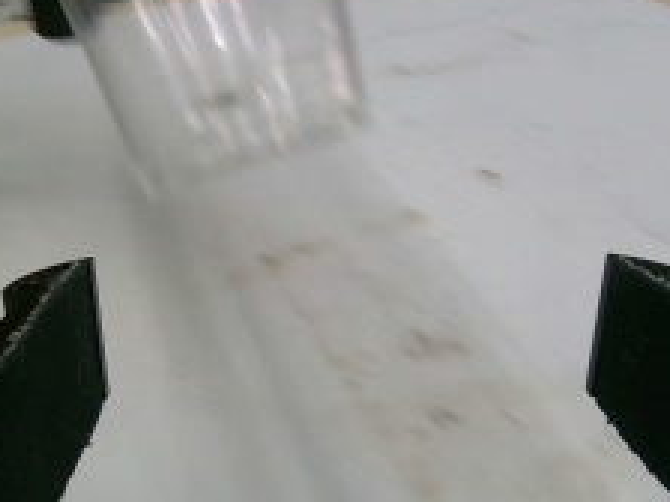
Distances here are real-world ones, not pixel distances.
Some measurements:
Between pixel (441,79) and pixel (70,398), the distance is 34.9 cm.
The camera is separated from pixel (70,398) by 8.4 cm.
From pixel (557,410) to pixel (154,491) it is 12.8 cm.
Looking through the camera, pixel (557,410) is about 21.2 cm away.
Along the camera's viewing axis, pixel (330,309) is 24.6 cm out.
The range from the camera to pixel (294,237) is 28.0 cm.
